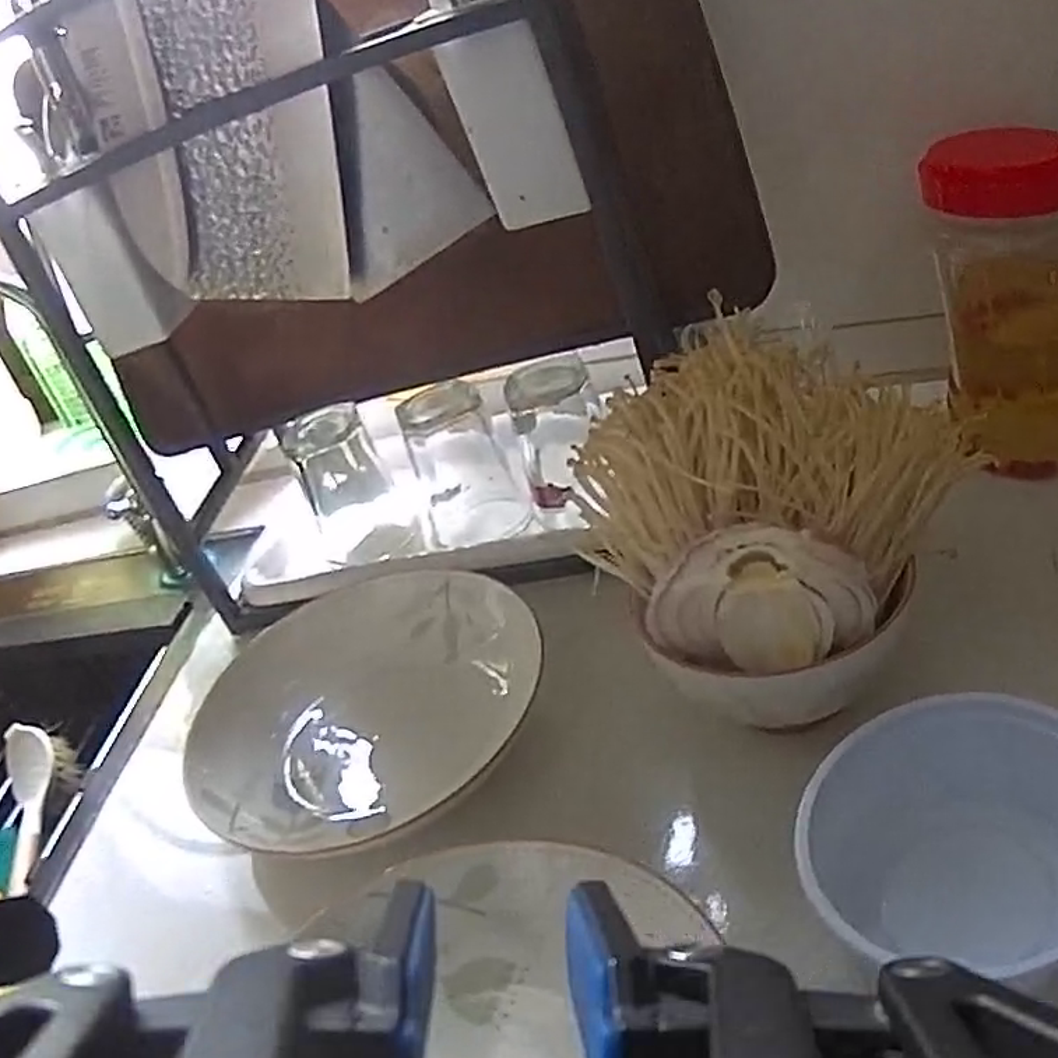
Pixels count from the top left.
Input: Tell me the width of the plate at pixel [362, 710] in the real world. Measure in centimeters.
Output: 18.5cm
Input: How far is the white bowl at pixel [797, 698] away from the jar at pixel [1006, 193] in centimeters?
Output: 27.4cm
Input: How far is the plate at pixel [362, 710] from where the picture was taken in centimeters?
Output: 53.2cm
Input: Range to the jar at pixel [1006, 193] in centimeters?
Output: 41.7cm
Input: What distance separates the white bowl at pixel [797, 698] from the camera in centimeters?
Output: 37.6cm
